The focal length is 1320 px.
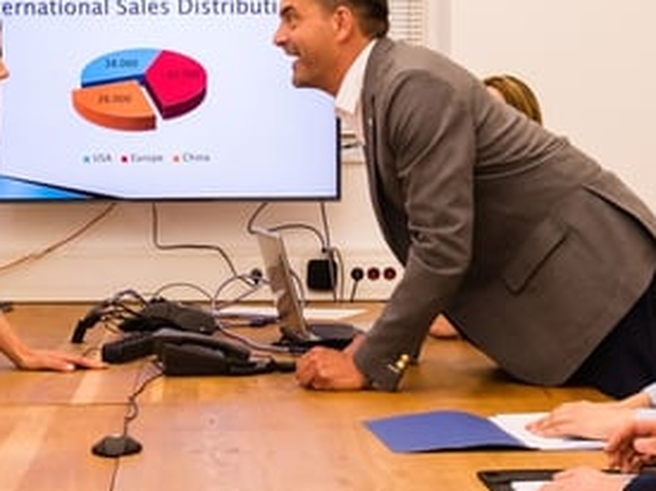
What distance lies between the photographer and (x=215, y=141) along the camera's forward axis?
3990mm

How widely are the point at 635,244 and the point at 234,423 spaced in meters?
0.85

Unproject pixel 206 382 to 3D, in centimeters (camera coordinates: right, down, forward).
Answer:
(-22, 24, 238)

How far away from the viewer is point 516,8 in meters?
4.11

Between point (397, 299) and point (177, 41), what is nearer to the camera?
point (397, 299)

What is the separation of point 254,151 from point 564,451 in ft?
7.73

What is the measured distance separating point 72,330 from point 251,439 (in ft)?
4.54

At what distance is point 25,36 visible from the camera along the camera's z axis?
393 centimetres

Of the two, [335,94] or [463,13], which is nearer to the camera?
[335,94]

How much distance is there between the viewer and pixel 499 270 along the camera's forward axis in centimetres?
241

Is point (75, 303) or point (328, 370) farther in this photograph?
point (75, 303)

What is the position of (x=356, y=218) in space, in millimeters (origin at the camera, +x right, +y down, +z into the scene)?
(91, -89, 4185)

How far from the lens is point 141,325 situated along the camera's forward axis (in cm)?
283

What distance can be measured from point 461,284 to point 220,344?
47 cm

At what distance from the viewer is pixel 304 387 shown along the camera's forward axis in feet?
7.51

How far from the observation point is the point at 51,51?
395cm

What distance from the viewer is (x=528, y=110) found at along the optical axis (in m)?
3.38

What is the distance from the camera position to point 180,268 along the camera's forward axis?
13.6 ft

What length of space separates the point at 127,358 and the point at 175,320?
0.79ft

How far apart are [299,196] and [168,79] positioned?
0.53 m

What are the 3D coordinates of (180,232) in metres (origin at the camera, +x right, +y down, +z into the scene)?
(-0.47, -0.04, 4.16)
